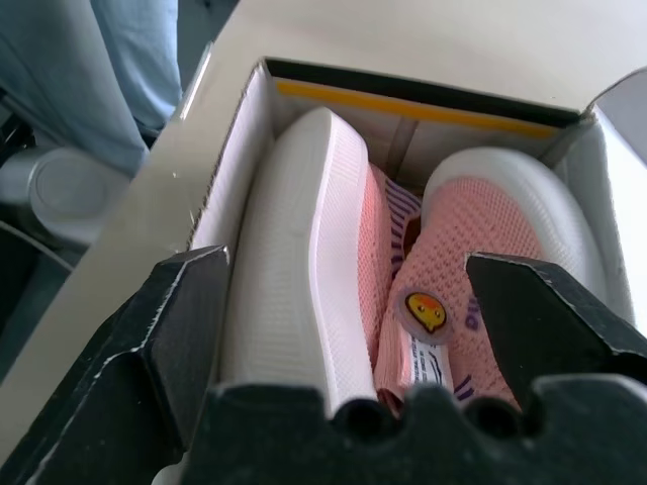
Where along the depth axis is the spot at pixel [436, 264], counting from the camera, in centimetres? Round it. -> 15 centimetres.
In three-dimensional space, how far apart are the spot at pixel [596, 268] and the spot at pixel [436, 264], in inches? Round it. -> 2 inches.
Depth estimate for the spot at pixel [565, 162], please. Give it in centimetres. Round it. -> 16 centimetres.
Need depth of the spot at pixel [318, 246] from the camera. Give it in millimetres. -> 129 millimetres.
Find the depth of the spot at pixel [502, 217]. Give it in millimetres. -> 142 millimetres.
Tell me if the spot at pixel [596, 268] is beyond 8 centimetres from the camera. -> Yes.
